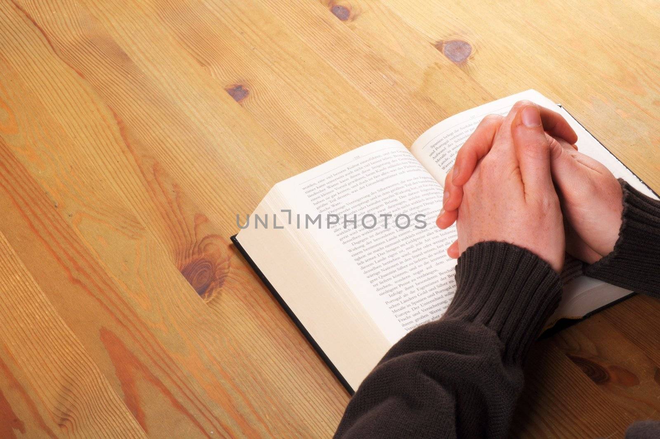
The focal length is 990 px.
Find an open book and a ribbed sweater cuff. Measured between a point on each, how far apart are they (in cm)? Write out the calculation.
Open book: pixel (384, 242), depth: about 77.5 cm
Ribbed sweater cuff: pixel (505, 293), depth: about 73.2 cm
Gap in the image plane: about 9.4 cm
Depth gap = 77.5 - 73.2 = 4.3 cm
Distance = sqrt(gap in the image plane^2 + depth gap^2) = sqrt(9.4^2 + 4.3^2) = 10.3 cm
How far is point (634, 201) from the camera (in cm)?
76.4
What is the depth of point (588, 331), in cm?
77.3
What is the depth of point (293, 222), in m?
0.78
